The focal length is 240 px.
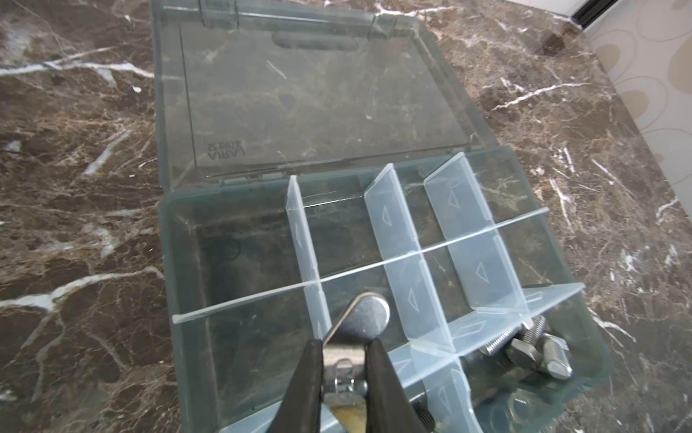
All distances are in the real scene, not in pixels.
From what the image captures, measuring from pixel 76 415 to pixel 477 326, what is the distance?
26.0 cm

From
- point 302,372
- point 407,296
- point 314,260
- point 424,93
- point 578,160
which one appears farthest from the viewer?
point 578,160

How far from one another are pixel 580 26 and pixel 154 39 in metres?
0.74

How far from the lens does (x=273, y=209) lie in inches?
7.70

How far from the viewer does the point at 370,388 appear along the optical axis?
7.3cm

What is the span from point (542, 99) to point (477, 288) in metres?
0.33

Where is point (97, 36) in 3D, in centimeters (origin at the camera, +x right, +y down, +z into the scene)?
(-20.6, -14.0, 20.3)

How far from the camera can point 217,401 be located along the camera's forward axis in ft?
0.50

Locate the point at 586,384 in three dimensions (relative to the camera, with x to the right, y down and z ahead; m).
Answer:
(0.183, 0.119, 0.183)

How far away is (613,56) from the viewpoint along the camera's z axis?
50.6 cm

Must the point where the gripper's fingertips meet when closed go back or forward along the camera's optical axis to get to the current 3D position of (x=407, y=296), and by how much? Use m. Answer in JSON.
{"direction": "forward", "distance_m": 0.094}

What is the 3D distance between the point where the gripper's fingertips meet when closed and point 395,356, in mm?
105

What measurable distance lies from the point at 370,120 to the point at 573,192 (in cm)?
29.7

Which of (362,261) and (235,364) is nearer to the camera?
(235,364)

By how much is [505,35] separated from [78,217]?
0.58 m

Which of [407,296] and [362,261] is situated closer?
[407,296]

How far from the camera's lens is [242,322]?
0.17 m

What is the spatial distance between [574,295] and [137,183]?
14.39 inches

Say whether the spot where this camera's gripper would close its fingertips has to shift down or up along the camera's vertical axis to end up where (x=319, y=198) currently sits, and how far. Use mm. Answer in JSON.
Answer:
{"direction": "up", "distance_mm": 65}

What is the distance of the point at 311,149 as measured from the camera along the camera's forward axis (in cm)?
22.9

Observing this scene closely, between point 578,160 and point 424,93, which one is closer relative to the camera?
point 424,93

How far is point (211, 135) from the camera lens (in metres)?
0.21

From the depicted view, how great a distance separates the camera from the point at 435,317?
15.8 centimetres

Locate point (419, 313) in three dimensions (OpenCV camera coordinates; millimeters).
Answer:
(55, 66, 176)

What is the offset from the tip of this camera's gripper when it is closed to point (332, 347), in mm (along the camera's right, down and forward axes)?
(-3, -6, -6)

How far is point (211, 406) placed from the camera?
0.488ft

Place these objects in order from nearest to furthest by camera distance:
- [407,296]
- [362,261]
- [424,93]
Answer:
[407,296], [362,261], [424,93]
